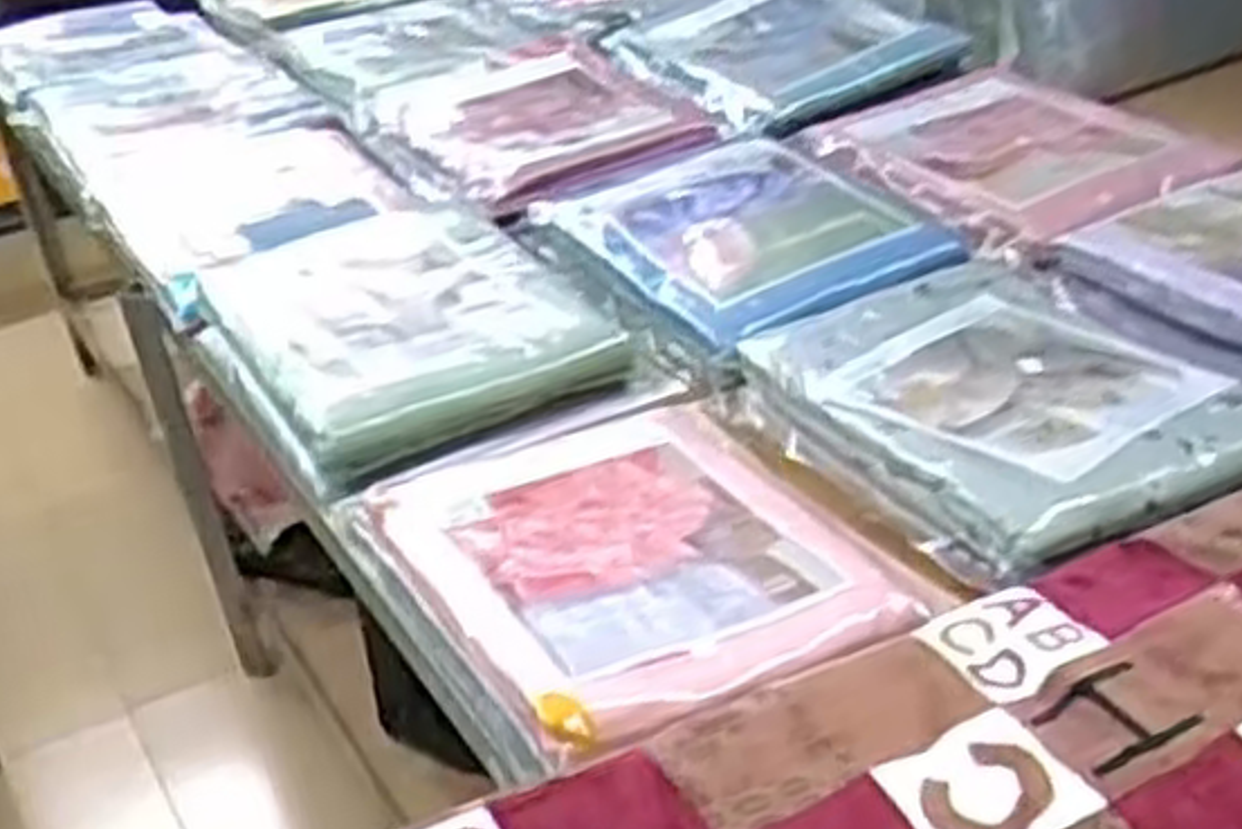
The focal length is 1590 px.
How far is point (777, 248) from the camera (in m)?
1.547
